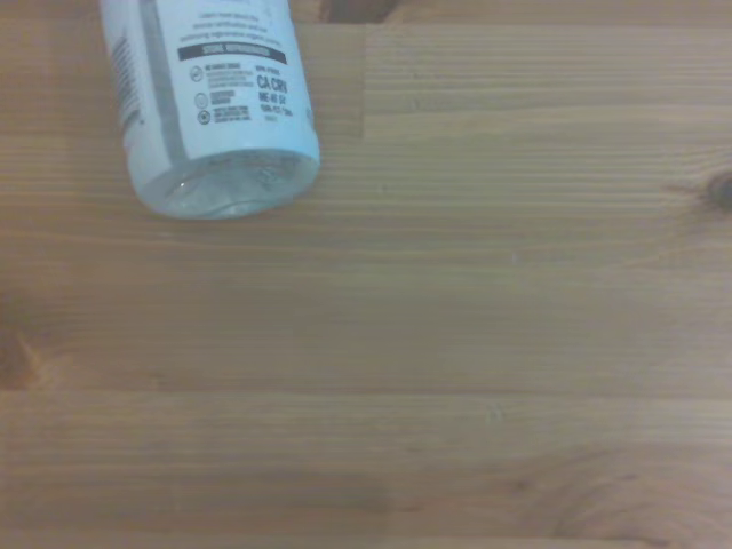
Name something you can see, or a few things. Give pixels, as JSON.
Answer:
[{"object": "white label", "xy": [207, 80]}]

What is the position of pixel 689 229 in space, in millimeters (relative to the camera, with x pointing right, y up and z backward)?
(116, 17, -253)

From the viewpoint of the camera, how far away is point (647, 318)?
250mm

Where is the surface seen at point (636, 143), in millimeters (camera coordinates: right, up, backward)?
(98, 49, -255)

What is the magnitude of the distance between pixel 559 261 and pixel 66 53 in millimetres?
195

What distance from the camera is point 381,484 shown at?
245mm

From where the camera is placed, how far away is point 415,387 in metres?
0.248

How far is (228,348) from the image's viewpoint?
0.251 m

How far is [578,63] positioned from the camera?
25.8 centimetres

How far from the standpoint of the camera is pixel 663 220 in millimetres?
253

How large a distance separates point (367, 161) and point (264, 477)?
0.118 metres

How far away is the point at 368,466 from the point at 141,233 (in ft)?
0.381

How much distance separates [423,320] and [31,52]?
0.574ft

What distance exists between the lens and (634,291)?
25.1cm

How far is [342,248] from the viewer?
0.254m
